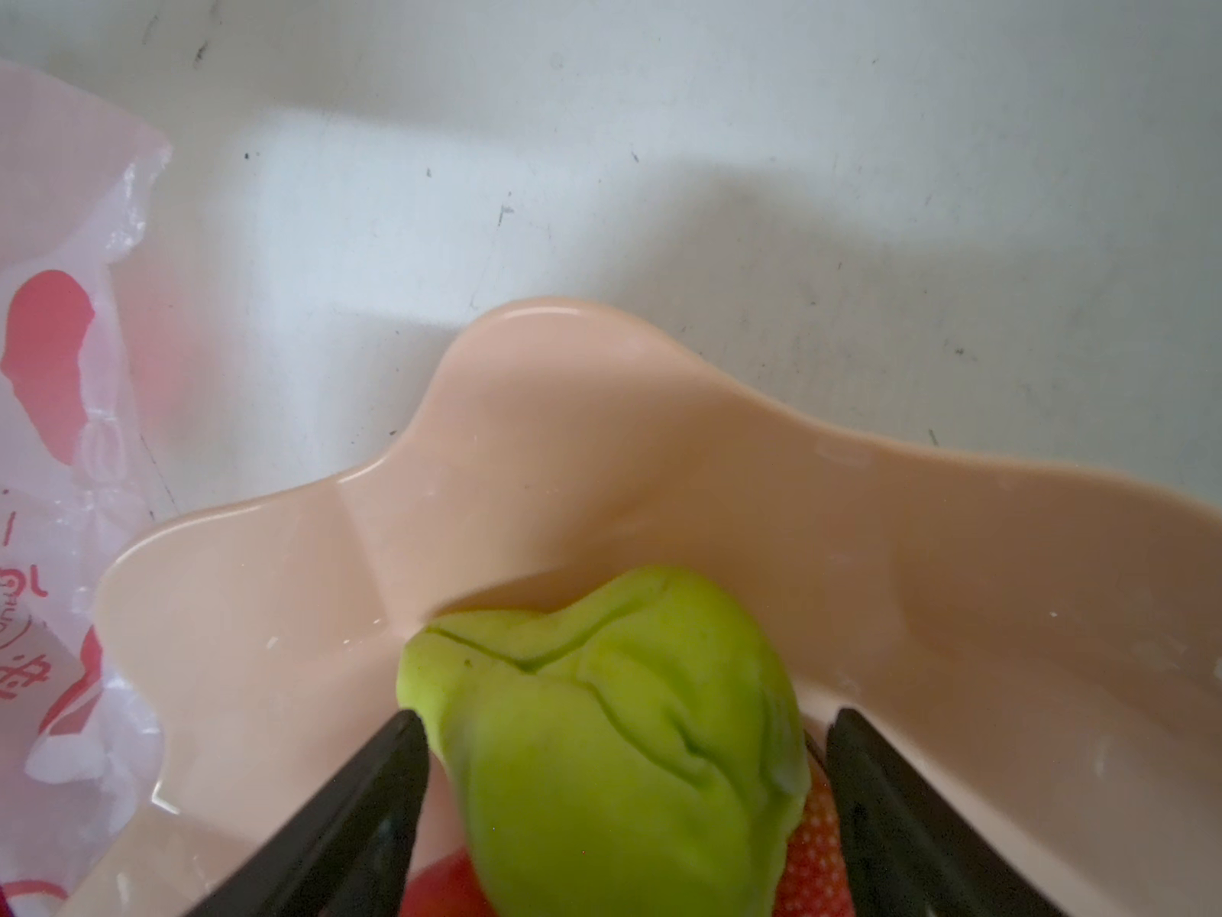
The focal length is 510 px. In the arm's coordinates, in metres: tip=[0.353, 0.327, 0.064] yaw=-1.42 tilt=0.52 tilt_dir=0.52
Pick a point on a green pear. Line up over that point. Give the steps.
Green pear: at (632, 716)
Going straight down, the gripper lands at: (621, 739)
Gap right in the picture ≈ 0.004 m
Gap up in the picture ≈ 0.009 m
Picture right, in the arm's axes = (cos(yaw), sin(yaw)) = (cos(-1.42), sin(-1.42)) = (0.150, -0.989)
Picture up, in the arm's axes = (-sin(yaw), cos(yaw)) = (0.989, 0.150)
Move = gap right × picture right + gap up × picture up = 0.004 × (0.150, -0.989) + 0.009 × (0.989, 0.150) = (0.010, -0.003) m
Goal = tip + move = (0.353, 0.327) + (0.010, -0.003) = (0.363, 0.324) m
Length of the move = √(0.010² + (-0.003)²) = 0.010 m
Lined up before the move (within 0.02 m)? 0.010 < 0.02, so yes
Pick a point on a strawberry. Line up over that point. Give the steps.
Strawberry: at (819, 857)
Going straight down, the gripper lands at: (621, 739)
Gap right in the picture ≈ 0.037 m
Gap up in the picture ≈ -0.028 m
Picture right, in the arm's axes = (cos(yaw), sin(yaw)) = (cos(-1.42), sin(-1.42)) = (0.150, -0.989)
Picture up, in the arm's axes = (-sin(yaw), cos(yaw)) = (0.989, 0.150)
Move = gap right × picture right + gap up × picture up = 0.037 × (0.150, -0.989) + (-0.028) × (0.989, 0.150) = (-0.022, -0.041) m
Goal = tip + move = (0.353, 0.327) + (-0.022, -0.041) = (0.331, 0.286) m
Length of the move = √((-0.022)² + (-0.041)²) = 0.047 m
Lined up before the move (within 0.02 m)? 0.047 ≥ 0.02, so no
